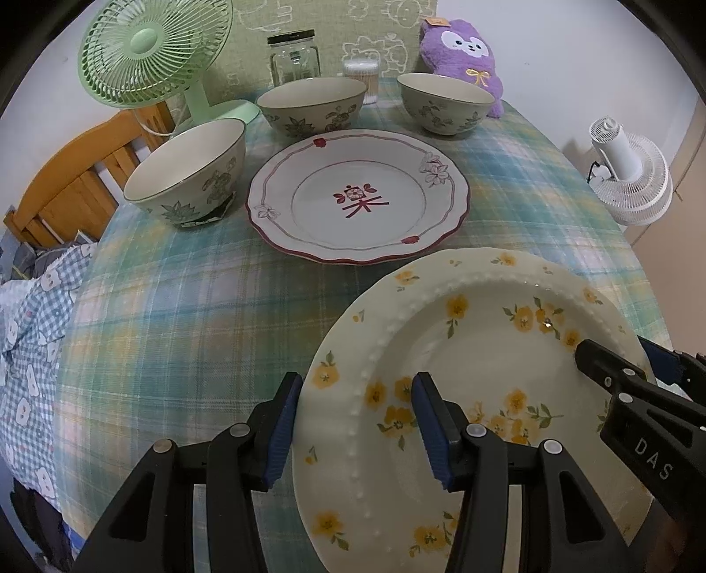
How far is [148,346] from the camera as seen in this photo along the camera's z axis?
0.548ft

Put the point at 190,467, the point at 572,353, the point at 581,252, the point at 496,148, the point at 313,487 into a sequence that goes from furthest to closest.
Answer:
the point at 496,148
the point at 581,252
the point at 572,353
the point at 313,487
the point at 190,467

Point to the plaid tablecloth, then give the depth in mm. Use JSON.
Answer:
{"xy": [177, 309], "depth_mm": 181}

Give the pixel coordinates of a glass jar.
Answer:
(294, 55)

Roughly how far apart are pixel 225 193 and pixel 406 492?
0.24 meters

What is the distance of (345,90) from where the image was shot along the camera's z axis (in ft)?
0.81

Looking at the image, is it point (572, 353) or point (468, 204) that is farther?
point (468, 204)

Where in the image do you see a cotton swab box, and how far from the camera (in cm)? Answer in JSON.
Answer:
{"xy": [364, 76], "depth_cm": 29.5}

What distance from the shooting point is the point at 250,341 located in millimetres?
168

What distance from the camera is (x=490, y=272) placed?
0.438 feet

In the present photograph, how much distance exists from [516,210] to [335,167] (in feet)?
0.60

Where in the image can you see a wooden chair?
(75, 176)

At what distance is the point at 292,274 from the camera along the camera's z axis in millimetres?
191

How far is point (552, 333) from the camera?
0.13 meters

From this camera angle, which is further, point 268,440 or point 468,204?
point 468,204

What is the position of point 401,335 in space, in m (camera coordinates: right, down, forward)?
(0.021, 0.013, 0.122)

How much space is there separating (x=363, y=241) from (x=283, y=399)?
136mm

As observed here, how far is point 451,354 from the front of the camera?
13.5 cm

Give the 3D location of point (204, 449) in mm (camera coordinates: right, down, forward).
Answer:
(-50, 47, 70)

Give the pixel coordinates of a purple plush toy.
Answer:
(461, 57)

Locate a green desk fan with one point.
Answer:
(155, 53)

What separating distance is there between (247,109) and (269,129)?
93 mm

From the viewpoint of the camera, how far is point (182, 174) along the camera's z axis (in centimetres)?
20.9
